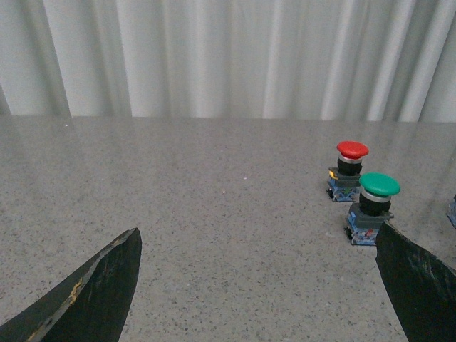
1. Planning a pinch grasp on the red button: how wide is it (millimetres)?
The red button is roughly 36 millimetres across.
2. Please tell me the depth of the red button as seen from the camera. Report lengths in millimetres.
Seen from the camera, the red button lies at a depth of 350 millimetres.
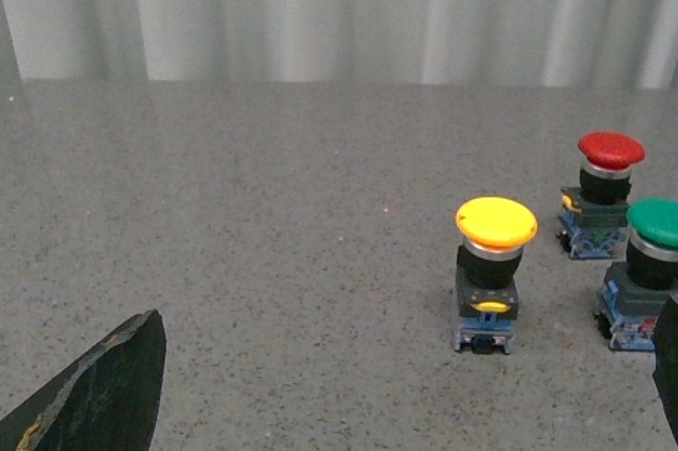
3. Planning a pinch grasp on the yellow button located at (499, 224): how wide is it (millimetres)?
The yellow button located at (499, 224) is roughly 37 millimetres across.
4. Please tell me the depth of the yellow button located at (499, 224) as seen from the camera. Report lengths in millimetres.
Seen from the camera, the yellow button located at (499, 224) lies at a depth of 277 millimetres.
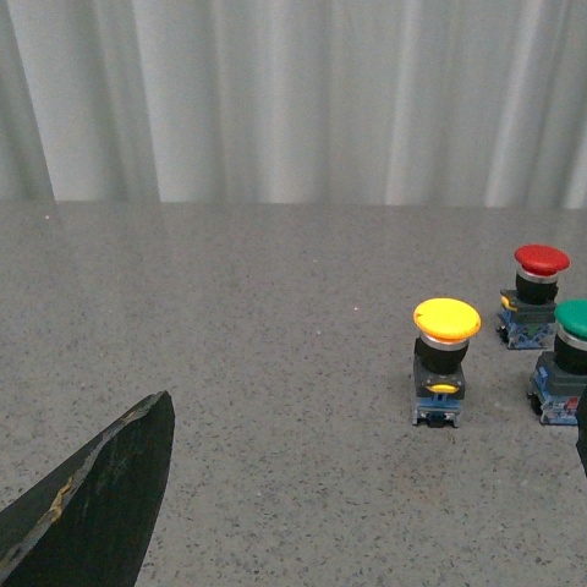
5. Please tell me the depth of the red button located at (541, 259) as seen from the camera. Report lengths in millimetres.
Seen from the camera, the red button located at (541, 259) lies at a depth of 351 millimetres.
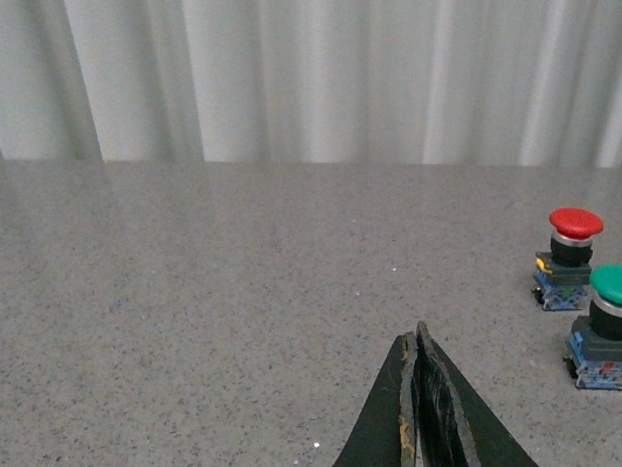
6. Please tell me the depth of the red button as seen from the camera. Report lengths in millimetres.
Seen from the camera, the red button lies at a depth of 340 millimetres.
